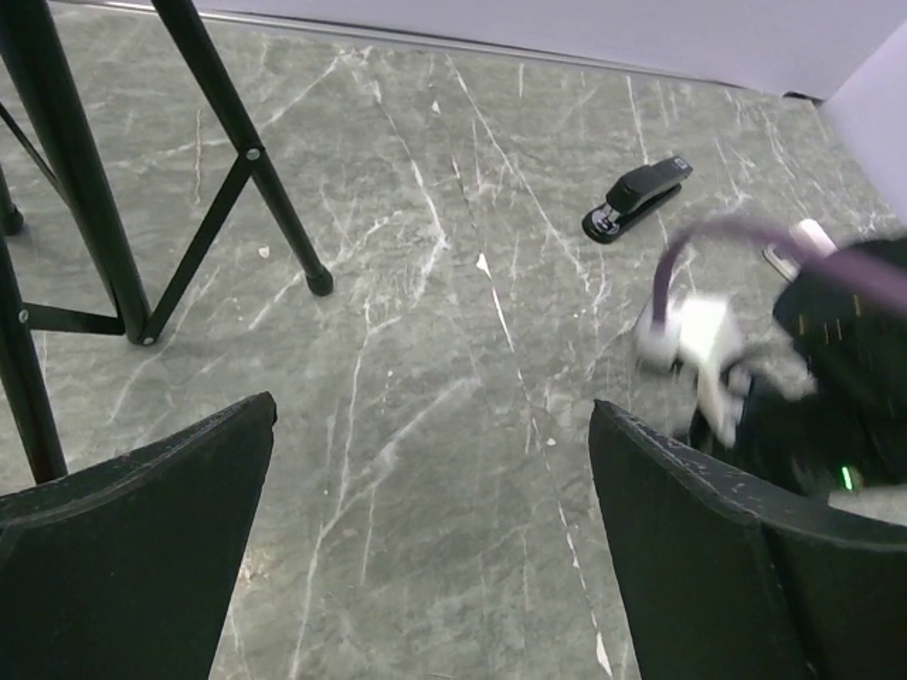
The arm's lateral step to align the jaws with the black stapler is eighteen centimetres right.
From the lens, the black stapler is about fifty centimetres away.
